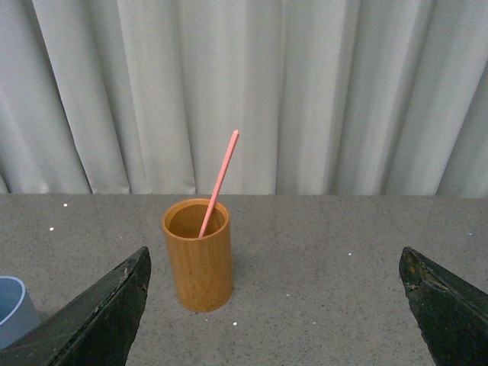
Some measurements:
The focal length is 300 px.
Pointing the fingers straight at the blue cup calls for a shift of 9.1 in to the left and 7.5 in down.
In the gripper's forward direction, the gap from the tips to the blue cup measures 4.6 in.
